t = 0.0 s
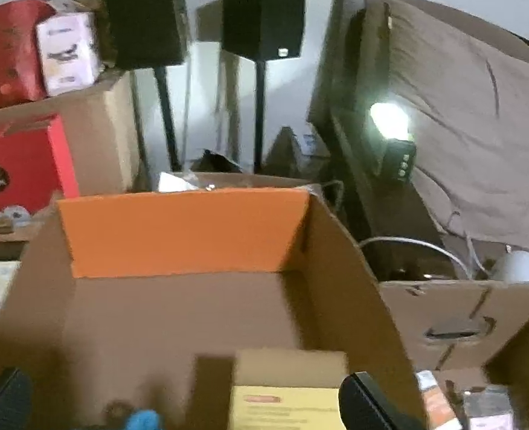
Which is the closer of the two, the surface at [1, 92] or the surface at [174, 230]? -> The surface at [174, 230]
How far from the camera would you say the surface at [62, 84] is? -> 24.4 inches
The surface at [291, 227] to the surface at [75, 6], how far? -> 26.7 inches
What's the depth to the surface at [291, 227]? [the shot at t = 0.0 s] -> 13.8 inches
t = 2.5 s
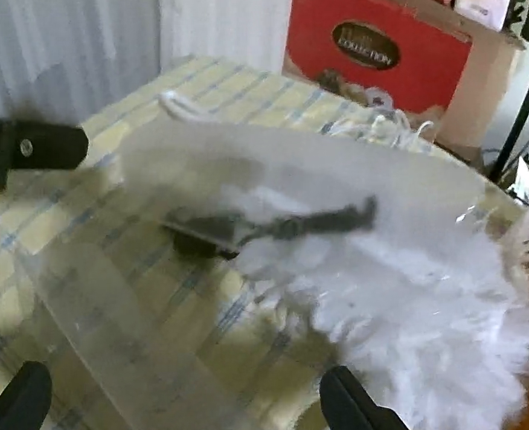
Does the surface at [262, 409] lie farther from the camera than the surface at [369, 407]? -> Yep
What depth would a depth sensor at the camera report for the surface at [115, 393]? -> 5.7 inches
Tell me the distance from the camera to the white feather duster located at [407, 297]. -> 5.6 inches
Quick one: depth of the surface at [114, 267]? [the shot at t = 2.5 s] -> 7.5 inches
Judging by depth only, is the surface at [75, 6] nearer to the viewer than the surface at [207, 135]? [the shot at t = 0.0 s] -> Yep
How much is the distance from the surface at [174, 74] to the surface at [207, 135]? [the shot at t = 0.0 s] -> 8.4 inches
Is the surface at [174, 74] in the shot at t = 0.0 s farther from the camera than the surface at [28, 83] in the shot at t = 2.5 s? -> Yep
